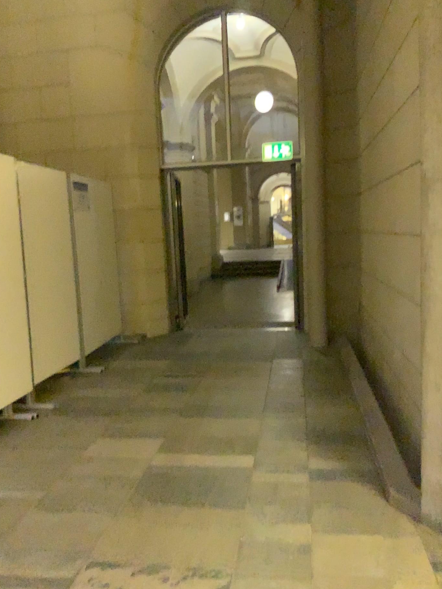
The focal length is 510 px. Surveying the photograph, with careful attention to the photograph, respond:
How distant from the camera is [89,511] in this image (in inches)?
97.1

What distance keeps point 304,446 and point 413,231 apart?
140 cm

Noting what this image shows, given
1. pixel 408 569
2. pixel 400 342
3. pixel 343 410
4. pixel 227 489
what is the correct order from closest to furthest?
1. pixel 408 569
2. pixel 227 489
3. pixel 400 342
4. pixel 343 410

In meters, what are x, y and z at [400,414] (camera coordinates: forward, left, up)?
(3.16, -1.10, -0.73)

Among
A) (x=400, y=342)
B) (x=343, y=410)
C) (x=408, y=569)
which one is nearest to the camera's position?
(x=408, y=569)

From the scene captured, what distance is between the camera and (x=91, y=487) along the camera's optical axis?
270 cm

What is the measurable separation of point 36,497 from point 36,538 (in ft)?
1.25

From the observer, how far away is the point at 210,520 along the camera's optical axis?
2.35 metres

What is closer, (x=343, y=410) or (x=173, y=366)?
(x=343, y=410)

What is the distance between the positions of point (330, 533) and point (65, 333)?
330cm

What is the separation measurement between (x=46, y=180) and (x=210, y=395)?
2.33m

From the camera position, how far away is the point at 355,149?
15.9 ft

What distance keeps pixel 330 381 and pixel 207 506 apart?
2.25 m

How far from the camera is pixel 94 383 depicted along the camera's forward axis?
14.9 ft

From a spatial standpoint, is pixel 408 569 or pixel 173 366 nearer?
pixel 408 569

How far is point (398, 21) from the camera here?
313 centimetres

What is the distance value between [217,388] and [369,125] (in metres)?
2.48

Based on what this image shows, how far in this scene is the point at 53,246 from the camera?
4.54 m

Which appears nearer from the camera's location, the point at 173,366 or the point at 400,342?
the point at 400,342

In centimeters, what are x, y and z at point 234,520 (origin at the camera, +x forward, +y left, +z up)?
(235, -6, -102)

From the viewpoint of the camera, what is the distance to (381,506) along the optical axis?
7.92ft

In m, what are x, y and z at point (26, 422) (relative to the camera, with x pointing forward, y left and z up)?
(3.69, 1.39, -0.91)

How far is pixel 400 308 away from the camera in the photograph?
3.15 metres
